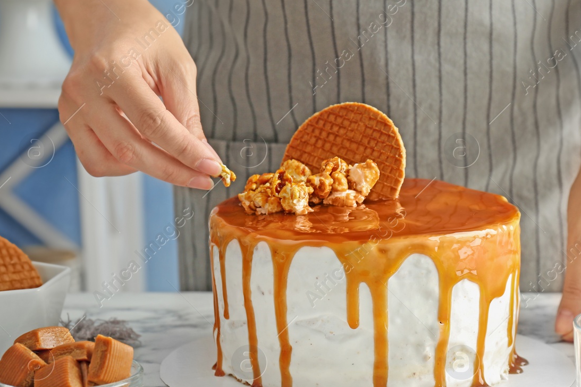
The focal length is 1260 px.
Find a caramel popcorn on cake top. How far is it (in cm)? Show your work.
Pixel: (309, 187)
Opposite edges: (237, 195), (379, 177)
Size in pixels = √((379 - 237)² + (195 - 177)²) = 143 px
True size ≈ 9.8 cm
Distance = focal length · true size / size in pixels = 1260 · 9.8 / 143 = 86.3 cm
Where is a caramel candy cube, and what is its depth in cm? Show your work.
Pixel: (45, 338)
Opposite edges: (16, 341), (72, 335)
Size in pixels = √((72 - 16)² + (341 - 335)²) = 56 px
True size ≈ 3.4 cm
Distance = focal length · true size / size in pixels = 1260 · 3.4 / 56 = 76.5 cm
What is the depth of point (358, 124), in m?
0.905
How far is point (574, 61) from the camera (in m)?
1.053
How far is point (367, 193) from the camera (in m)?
0.874
